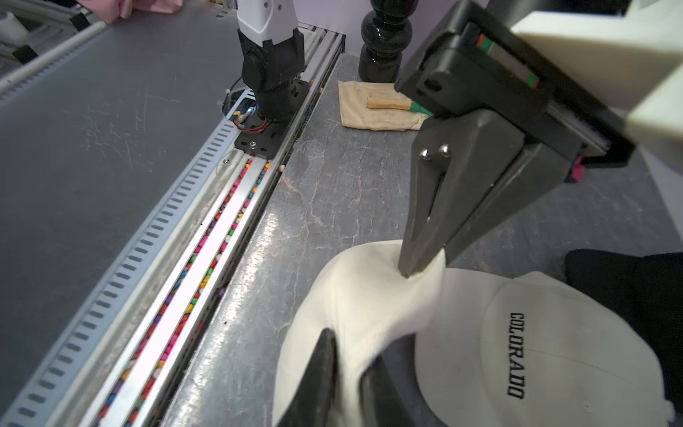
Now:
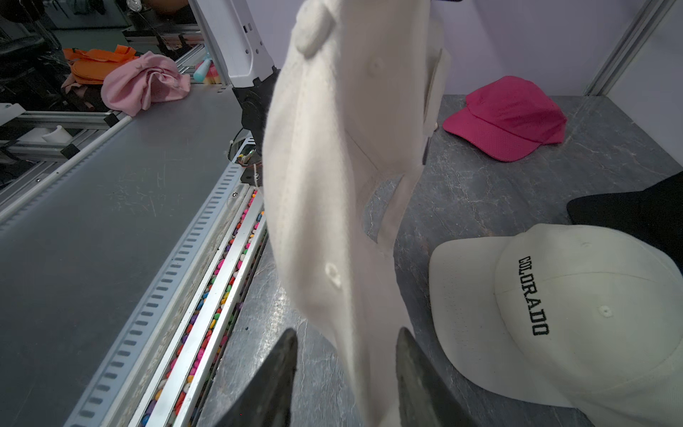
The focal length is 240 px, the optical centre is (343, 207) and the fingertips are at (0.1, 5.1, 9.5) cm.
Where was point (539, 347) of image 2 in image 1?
[509, 406]
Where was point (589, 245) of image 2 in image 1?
[588, 328]
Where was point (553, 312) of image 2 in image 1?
[533, 384]
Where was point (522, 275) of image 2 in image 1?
[511, 334]
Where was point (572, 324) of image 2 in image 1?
[550, 404]
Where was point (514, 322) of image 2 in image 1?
[491, 374]
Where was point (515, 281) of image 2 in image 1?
[503, 337]
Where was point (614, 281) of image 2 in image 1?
[605, 381]
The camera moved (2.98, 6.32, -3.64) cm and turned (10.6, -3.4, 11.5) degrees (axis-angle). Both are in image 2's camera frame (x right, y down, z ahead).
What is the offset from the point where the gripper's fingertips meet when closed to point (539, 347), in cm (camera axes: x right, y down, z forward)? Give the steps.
Same point in image 1: (509, 406)
Lens distortion: small
Without the rotation = (509, 406) rotated by (-10.6, 3.4, -11.5) degrees = (618, 458)
Parallax in y = 458 − 347 = 111 px
Pixels from centre = 458 − 207 = 251 px
Depth = (focal length × move down − pixels from centre × move ahead) / parallax = (240 × 6.32 − 251 × (-3.64)) / 111 = (1516.8 − (-913.64)) / 111 = 2430.44 / 111 = 21.9 cm
Right of the camera ≈ 18.0 cm
Down from the camera ≈ 12.0 cm
From the fingertips = (right, down, depth) − fingertips = (18.0, 12.0, 21.9) − (0.1, 5.1, 9.5) = (17.9, 6.9, 12.4) cm
Between the fingers? no
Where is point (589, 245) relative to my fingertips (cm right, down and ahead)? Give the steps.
Same point in image 1: (588, 328)
Lens distortion: small
Without the rotation = (588, 328) rotated by (-10.6, 3.4, -11.5) degrees = (676, 336)
Parallax in y = 336 − 245 = 91 px
Pixels from centre = 336 − 207 = 129 px
Depth = (focal length × move down − pixels from centre × move ahead) / parallax = (240 × 6.32 − 129 × (-3.64)) / 91 = (1516.8 − (-469.56)) / 91 = 1986.36 / 91 = 21.8 cm
Right of the camera ≈ 22.5 cm
Down from the camera ≈ 3.3 cm
From the fingertips = (right, down, depth) − fingertips = (22.5, 3.3, 21.8) − (0.1, 5.1, 9.5) = (22.4, -1.8, 12.3) cm
Between the fingers? no
